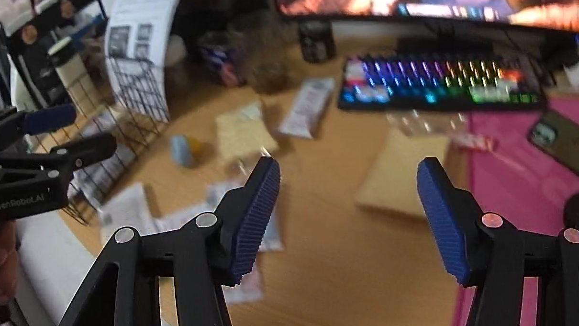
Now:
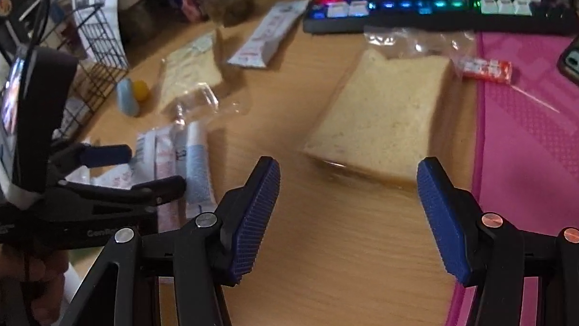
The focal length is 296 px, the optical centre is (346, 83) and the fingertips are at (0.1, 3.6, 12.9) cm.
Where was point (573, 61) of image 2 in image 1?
[538, 133]
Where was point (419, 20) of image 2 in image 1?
[426, 106]
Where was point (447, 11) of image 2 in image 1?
[447, 99]
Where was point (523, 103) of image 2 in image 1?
[500, 166]
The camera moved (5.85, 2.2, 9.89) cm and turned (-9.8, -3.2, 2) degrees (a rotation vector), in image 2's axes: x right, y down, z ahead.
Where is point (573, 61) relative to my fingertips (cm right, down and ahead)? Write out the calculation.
Same point in image 1: (538, 133)
Lens distortion: too large to triangulate
Depth ≈ 21.9 cm
Right of the camera ≈ 21.4 cm
Down from the camera ≈ -2.1 cm
From the fingertips = (right, down, depth) - fingertips = (21.4, -2.1, 21.9) - (0.1, 3.6, 12.9) = (21.3, -5.7, 9.0) cm
Between the fingers? no
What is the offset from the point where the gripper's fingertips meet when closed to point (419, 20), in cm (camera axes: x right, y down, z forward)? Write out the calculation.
Same point in image 1: (426, 106)
Lens distortion: small
With the camera's turn undone = (426, 106) rotated by (9.8, 3.2, -2) degrees = (444, 52)
Parallax in y = 52 - 20 = 32 px
Pixels from centre = 52 - 83 = -31 px
Depth = (focal length * move down - pixels from centre * move ahead) / parallax = (296 * 2.2 - (-31) * 9.89) / 32 = (651.2 - (-306.59)) / 32 = 957.79 / 32 = 29.9 cm
Right of the camera ≈ 7.6 cm
Down from the camera ≈ -6.6 cm
From the fingertips = (right, down, depth) - fingertips = (7.6, -6.6, 29.9) - (0.1, 3.6, 12.9) = (7.5, -10.2, 17.0) cm
Between the fingers? no
